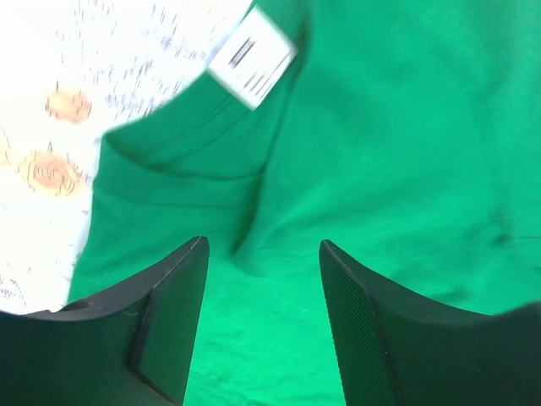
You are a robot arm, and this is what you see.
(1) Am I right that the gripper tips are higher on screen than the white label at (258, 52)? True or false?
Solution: False
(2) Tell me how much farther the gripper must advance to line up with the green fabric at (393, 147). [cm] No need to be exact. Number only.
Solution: 6
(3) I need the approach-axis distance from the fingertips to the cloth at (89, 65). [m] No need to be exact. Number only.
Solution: 0.06
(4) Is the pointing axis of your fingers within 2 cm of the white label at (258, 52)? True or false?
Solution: False
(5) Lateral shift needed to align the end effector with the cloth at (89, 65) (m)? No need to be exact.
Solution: left: 0.08
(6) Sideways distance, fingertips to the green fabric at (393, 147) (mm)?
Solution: right: 71
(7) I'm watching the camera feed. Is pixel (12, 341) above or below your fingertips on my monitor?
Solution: Below
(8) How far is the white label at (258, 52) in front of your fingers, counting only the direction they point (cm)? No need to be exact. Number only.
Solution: 6
